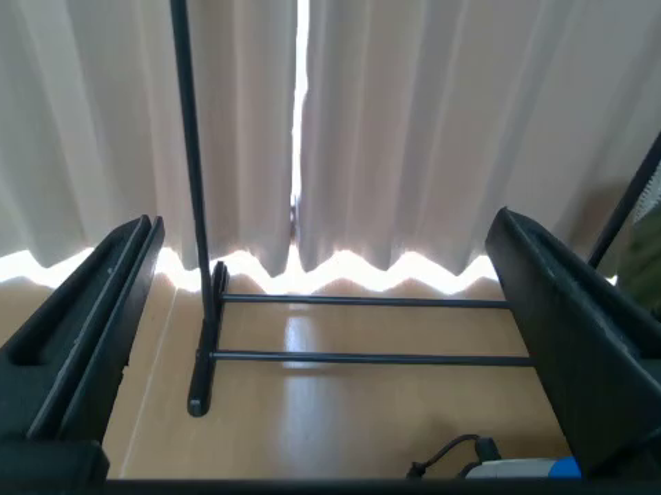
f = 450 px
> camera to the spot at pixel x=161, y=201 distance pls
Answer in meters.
1.017 m
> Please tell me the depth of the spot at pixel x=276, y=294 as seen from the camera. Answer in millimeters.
1078 mm
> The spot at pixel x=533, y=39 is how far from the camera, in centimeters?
80.2 cm
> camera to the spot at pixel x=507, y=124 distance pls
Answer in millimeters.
903 mm
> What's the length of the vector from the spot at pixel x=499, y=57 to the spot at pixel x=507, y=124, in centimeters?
13.1 cm
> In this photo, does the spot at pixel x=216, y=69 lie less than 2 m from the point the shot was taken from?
yes
